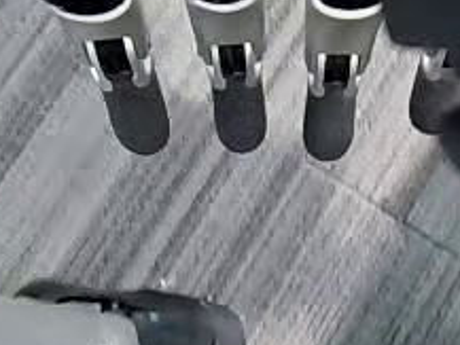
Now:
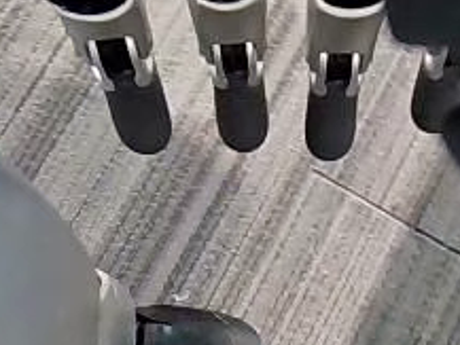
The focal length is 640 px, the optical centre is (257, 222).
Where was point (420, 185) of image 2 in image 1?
[411, 179]
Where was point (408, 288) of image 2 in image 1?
[391, 280]
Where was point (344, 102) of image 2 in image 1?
on the gripper
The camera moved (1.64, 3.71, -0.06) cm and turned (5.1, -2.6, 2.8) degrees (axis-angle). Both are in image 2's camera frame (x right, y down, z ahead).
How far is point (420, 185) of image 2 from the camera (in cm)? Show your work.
In image 1: (411, 179)
Lens distortion: small
With the camera's turn undone = (411, 179) rotated by (-5.1, 2.6, -2.8) degrees = (441, 228)
Disparity in y = 228 - 185 = 43 px
Pixels from centre = 228 - 222 = 6 px
Depth = (focal length * move down - pixels from centre * move ahead) / disparity = (640 * 3.71 - 6 * (-0.06)) / 43 = (2374.4 - (-0.36)) / 43 = 2374.76 / 43 = 55.2 cm
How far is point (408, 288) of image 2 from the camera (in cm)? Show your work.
In image 1: (391, 280)
Lens distortion: small
With the camera's turn undone = (391, 280) rotated by (-5.1, 2.6, -2.8) degrees = (428, 331)
Disparity in y = 331 - 288 = 43 px
Pixels from centre = 331 - 222 = 109 px
Depth = (focal length * move down - pixels from centre * move ahead) / disparity = (640 * 3.71 - 109 * (-0.06)) / 43 = (2374.4 - (-6.54)) / 43 = 2380.94 / 43 = 55.4 cm
